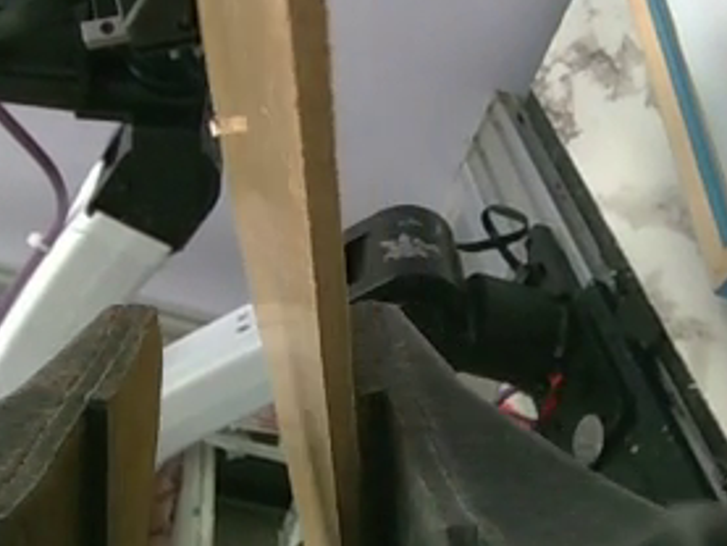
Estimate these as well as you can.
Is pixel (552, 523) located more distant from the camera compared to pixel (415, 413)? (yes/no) no
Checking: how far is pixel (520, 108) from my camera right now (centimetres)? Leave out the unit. 82.6
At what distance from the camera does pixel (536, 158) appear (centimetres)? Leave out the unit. 77.0
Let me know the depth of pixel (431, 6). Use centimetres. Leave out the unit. 83.2
